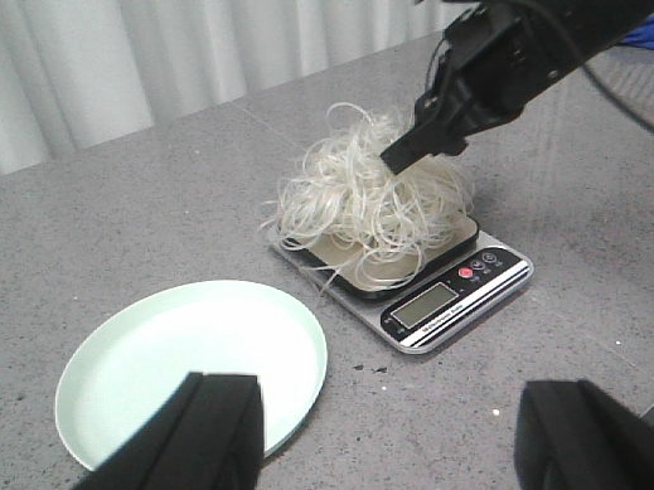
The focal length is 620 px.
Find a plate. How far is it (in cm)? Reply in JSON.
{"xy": [208, 326], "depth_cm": 48.5}
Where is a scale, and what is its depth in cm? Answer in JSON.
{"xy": [468, 276], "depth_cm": 50.1}
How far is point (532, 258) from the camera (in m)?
0.551
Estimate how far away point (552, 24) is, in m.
0.363
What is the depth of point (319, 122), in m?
0.761
